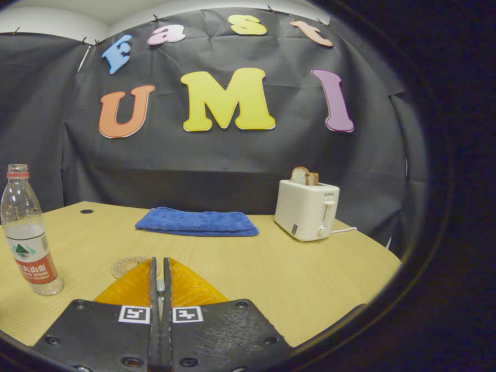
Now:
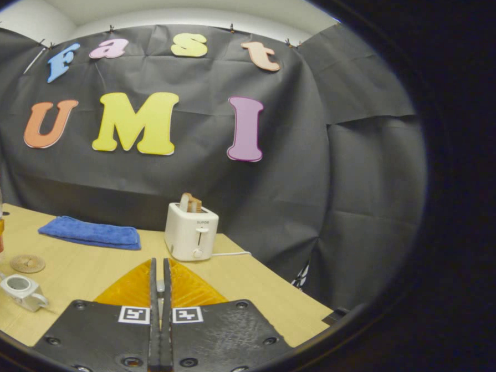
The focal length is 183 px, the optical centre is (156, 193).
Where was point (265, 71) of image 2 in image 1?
[324, 47]
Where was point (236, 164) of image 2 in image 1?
[334, 136]
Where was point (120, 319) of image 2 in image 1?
on the gripper
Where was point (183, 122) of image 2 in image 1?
[274, 96]
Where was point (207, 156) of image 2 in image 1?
[309, 127]
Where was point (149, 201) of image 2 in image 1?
[256, 181]
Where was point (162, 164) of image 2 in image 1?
[265, 139]
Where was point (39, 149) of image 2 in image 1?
[121, 138]
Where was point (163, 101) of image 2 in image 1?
[250, 75]
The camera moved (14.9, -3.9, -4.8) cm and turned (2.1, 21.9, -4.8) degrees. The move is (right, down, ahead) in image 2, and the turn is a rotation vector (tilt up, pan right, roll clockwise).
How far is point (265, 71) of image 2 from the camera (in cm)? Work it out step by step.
Same point in image 1: (324, 47)
Lens distortion: too large to triangulate
Depth by eye: about 55.0 cm
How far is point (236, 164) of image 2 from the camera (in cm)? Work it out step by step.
Same point in image 1: (334, 136)
Lens distortion: too large to triangulate
Depth by eye: about 65.4 cm
